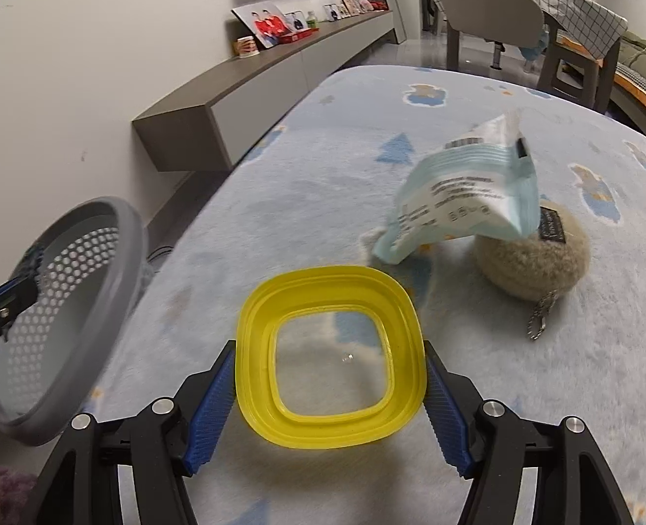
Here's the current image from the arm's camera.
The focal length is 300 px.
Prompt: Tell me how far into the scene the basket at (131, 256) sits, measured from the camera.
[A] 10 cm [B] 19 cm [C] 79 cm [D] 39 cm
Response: B

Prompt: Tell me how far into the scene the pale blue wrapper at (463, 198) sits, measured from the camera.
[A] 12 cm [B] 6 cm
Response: A

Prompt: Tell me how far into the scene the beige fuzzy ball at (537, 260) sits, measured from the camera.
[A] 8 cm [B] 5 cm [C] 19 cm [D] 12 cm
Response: D

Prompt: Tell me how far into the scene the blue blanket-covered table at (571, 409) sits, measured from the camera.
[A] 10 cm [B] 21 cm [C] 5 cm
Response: A

